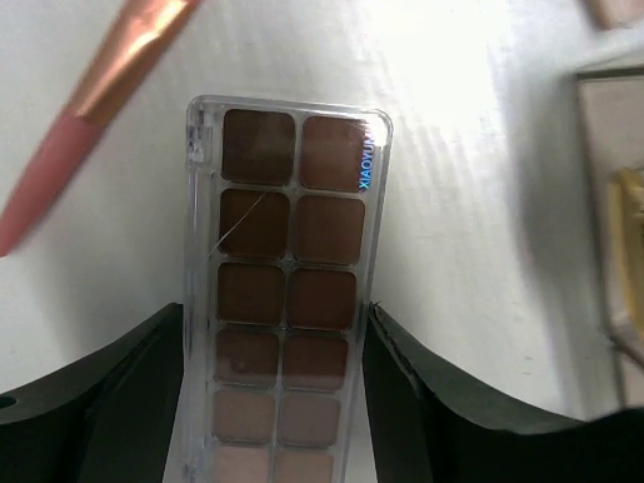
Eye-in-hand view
How far is the coral-pink stick at (100, 91) to pixel (344, 111) in mm? Digits only. -> 64
Camera-to-coral-pink stick at (100, 91) range in mm? Digits only. -> 125
pixel (499, 0) or pixel (508, 458) nearer to camera -> pixel (508, 458)
Now find how far pixel (473, 187) is from pixel (487, 416). Report lengths in mm. Digits only. -> 82
Report the depth difference of pixel (473, 187) with respect to pixel (487, 416). Report lengths in mm. Digits only. -> 69
Please estimate how far pixel (508, 458) lies from pixel (288, 332). Report lengths in mm. Digits only. -> 99
For the log: distance between pixel (499, 0) and pixel (261, 88) in mm? Digits only. -> 63
Depth reading at pixel (344, 111) in mm? Digits only. -> 133
